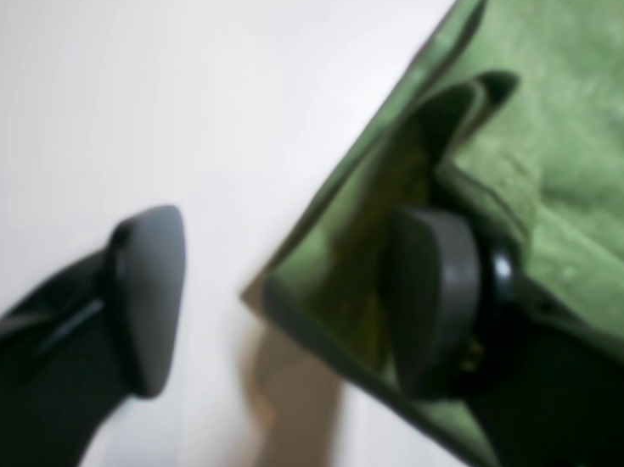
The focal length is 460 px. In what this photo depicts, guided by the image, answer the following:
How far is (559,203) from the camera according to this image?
14.4 centimetres

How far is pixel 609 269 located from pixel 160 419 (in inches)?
5.51

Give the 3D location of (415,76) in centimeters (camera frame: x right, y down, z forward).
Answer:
(3.0, -4.6, 14.1)

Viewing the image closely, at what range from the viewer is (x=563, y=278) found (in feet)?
0.463

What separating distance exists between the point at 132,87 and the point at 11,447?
102mm

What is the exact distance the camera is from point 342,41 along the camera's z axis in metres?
0.142

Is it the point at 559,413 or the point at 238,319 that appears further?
the point at 238,319

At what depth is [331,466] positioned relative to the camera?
0.412ft

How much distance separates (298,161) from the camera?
136 mm

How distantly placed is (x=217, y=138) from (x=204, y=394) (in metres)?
0.072

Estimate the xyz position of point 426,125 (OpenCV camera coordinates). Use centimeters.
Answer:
(3.2, -3.0, 13.3)

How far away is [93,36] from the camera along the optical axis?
0.435ft

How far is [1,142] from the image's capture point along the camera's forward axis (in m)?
0.126

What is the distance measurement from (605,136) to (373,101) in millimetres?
73

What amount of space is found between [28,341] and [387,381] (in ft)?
0.315

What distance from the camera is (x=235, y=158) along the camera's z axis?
133mm

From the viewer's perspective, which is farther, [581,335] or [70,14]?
[70,14]

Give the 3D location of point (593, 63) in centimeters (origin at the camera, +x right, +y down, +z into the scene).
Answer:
(8.8, -5.3, 15.1)

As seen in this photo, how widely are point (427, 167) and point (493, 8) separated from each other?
0.180ft

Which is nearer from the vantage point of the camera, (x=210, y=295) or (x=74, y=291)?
(x=74, y=291)

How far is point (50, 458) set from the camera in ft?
0.219
